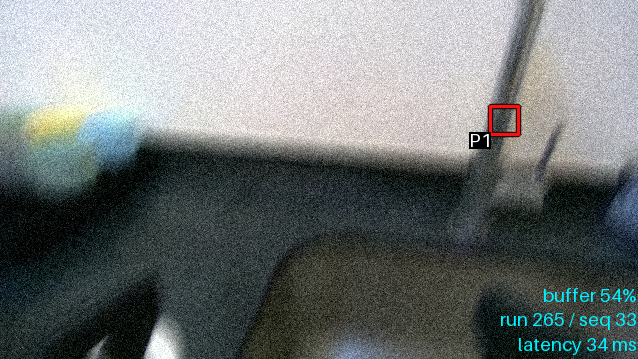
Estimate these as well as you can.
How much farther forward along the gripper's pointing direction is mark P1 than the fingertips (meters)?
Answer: Roughly 0.266 m.
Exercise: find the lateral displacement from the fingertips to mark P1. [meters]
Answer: About 0.191 m right, I think.
